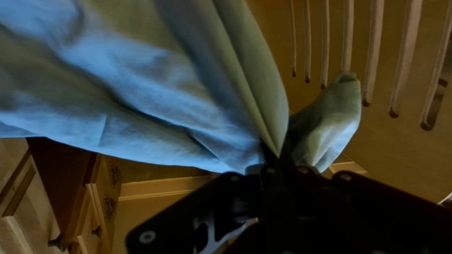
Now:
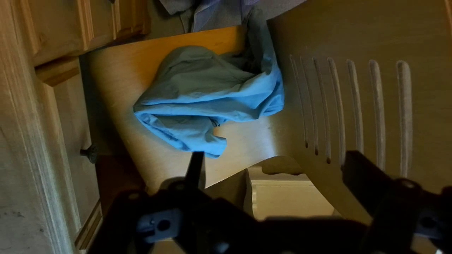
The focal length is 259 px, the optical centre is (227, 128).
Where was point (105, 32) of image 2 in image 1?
out of view
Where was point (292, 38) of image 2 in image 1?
out of view
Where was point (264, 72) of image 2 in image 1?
out of view
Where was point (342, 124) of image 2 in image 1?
[349, 33]
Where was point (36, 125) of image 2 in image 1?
out of view
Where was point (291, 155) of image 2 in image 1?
hidden
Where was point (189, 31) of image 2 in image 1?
out of view
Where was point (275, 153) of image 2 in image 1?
hidden
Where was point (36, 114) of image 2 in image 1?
out of view
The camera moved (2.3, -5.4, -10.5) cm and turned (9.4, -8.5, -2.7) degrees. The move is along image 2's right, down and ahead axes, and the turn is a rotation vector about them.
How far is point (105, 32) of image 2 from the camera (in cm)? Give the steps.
Same point in image 1: out of view, so can't triangulate
Estimated depth ≈ 48.2 cm
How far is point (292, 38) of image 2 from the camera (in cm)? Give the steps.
Same point in image 1: out of view, so can't triangulate
Estimated depth ≈ 46.6 cm
